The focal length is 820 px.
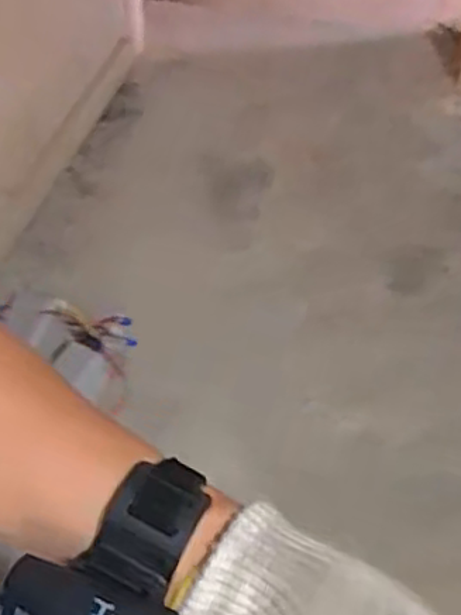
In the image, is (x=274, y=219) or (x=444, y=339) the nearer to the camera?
(x=444, y=339)

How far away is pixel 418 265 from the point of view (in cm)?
166.8

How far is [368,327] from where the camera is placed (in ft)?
5.177

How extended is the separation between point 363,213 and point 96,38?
691 millimetres

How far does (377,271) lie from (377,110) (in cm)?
45.0

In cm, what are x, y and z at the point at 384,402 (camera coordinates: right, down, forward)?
(26.4, 16.4, 145.5)

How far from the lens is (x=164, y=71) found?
76.51 inches

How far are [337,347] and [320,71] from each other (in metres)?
0.787

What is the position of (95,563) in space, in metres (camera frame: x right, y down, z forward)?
(-0.055, 0.103, 0.331)

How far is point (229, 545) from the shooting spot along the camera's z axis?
13.18 inches

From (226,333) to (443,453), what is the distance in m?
0.436

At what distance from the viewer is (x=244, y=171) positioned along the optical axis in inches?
71.36

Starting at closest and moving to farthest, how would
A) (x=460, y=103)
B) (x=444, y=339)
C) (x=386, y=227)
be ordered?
1. (x=444, y=339)
2. (x=386, y=227)
3. (x=460, y=103)

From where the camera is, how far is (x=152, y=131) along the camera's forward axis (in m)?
1.832

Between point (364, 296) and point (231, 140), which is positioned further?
point (231, 140)

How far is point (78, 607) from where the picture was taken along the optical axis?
314 mm

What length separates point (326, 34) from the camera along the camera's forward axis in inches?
82.04

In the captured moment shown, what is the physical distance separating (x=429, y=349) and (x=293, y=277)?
0.303 metres

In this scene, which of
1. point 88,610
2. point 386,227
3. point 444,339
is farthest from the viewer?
point 386,227

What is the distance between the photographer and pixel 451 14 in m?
2.540

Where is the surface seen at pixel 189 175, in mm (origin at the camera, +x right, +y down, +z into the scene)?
(-90, -287, 1774)

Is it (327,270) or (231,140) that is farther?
(231,140)

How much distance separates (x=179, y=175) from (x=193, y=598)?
1505 mm
